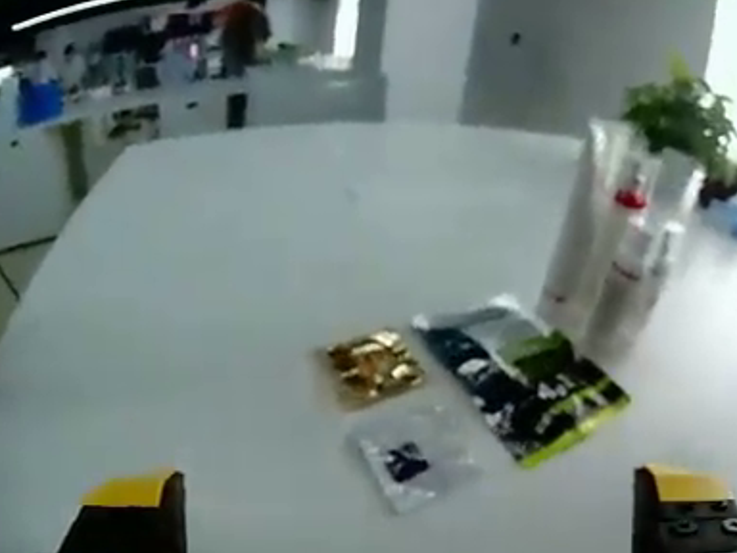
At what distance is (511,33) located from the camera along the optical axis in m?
2.67

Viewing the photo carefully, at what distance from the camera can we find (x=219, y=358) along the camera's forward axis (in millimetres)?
287

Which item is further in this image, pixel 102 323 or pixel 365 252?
pixel 365 252

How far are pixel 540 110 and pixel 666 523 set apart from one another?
317.3cm

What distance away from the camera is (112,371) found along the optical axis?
262 millimetres

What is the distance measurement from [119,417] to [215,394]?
0.240 ft

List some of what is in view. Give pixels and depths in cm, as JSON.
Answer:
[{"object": "potted plant", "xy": [676, 118], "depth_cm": 74.8}, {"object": "white table", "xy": [221, 290], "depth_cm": 36.1}]

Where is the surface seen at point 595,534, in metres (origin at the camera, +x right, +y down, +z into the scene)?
(0.127, 0.145, 0.170)

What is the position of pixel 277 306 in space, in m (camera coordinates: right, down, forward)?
(-0.079, 0.025, 0.346)

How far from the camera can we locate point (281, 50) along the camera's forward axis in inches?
140.75

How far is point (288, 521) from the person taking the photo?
7.22 inches

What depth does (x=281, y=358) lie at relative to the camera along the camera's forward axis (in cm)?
29.1

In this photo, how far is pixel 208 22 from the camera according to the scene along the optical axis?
361.1 centimetres

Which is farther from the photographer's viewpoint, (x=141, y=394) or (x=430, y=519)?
(x=141, y=394)

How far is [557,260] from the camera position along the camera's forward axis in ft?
1.02

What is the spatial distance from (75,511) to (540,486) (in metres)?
0.28

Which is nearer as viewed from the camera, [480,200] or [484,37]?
[480,200]

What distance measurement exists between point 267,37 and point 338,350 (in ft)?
13.89
